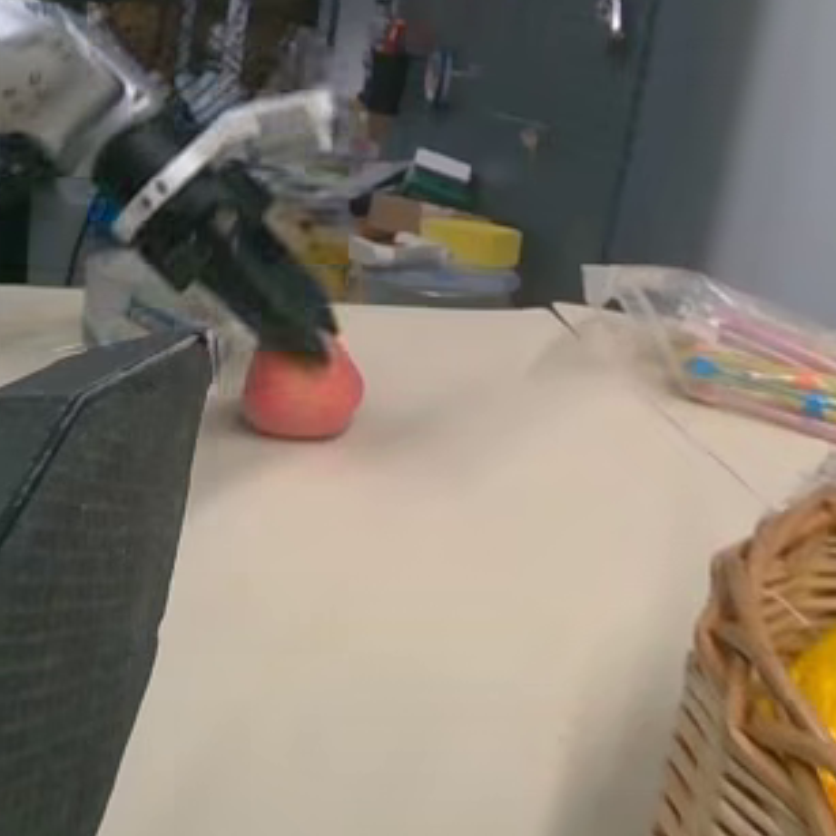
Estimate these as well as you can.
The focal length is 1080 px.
Depth reading at the small round pink-red peach @ (295, 396)? A rough figure will do.
Answer: 487 millimetres
What is the true length of the small round pink-red peach @ (295, 396), not its size in pixels? A rough figure will do.
Answer: 57 millimetres
